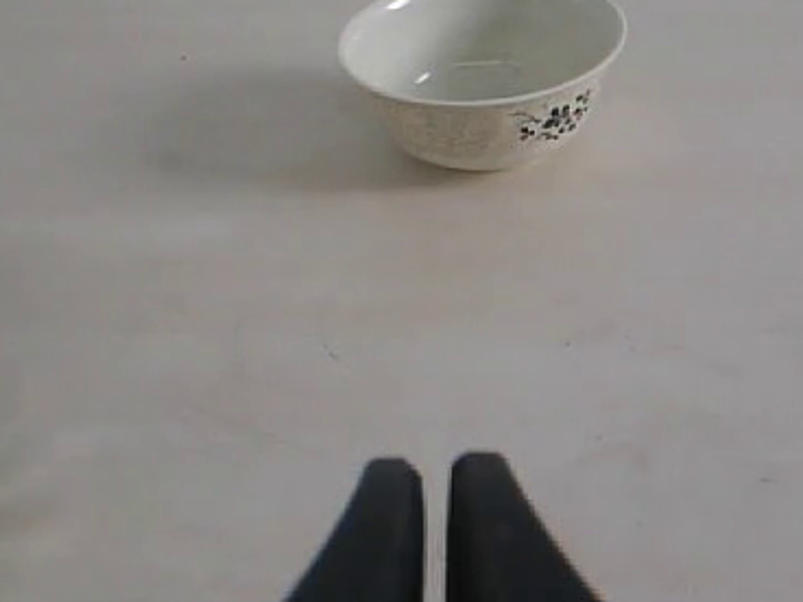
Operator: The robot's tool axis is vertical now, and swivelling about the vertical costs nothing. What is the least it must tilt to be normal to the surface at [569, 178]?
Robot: Approximately 0°.
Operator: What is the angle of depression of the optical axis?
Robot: Approximately 39°.
